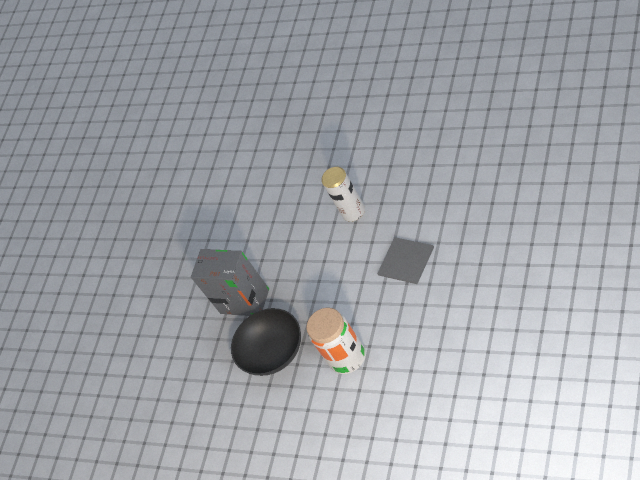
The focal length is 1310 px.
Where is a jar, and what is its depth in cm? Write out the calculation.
Position in the image: (335, 340)
Edges: (319, 351), (352, 329)
Apparent size = √((352 − 319)² + (351 − 329)²) = 40 px
Physical size ≈ 7.6 cm
Distance = focal length × physical size / apparent size = 1310 × 7.6 / 40 = 248.9 cm
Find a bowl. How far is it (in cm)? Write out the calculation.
Position in the image: (266, 342)
Edges: (231, 342), (300, 342)
Apparent size = 300 − 231 = 69 px
Physical size ≈ 14.2 cm
Distance = focal length × physical size / apparent size = 1310 × 14.2 / 69 = 269.6 cm
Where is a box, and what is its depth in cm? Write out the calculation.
Position in the image: (230, 282)
Edges: (204, 249), (254, 312)
Apparent size = √((254 − 204)² + (312 − 249)²) = 80 px
Physical size ≈ 16.9 cm
Distance = focal length × physical size / apparent size = 1310 × 16.9 / 80 = 276.7 cm
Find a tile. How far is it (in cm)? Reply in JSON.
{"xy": [405, 260], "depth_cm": 265.3}
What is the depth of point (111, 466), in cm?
263.7
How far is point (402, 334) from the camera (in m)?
2.568
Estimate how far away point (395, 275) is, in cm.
264.2
